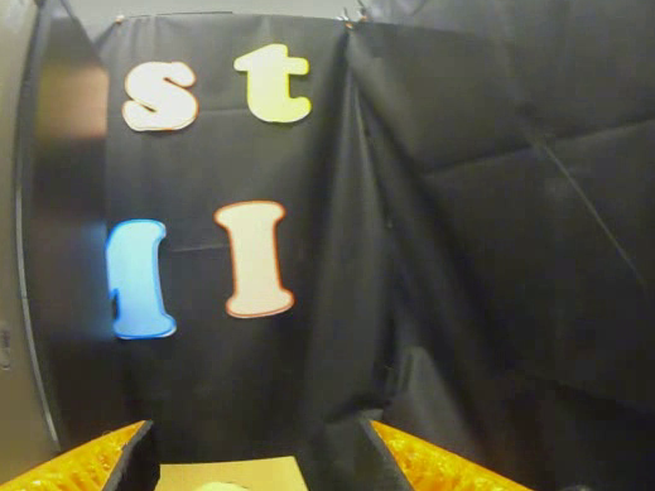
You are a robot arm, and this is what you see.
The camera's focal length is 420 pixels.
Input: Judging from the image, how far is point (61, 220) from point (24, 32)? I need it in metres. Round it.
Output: Roughly 0.21 metres.
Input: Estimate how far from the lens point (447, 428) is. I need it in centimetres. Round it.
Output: Roughly 56 centimetres.
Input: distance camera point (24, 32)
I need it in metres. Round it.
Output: Around 0.22 metres.
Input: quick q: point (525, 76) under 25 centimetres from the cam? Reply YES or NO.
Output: NO
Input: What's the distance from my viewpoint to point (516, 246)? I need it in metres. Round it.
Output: Looks like 0.41 metres.
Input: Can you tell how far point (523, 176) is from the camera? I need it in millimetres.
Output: Its depth is about 383 millimetres.
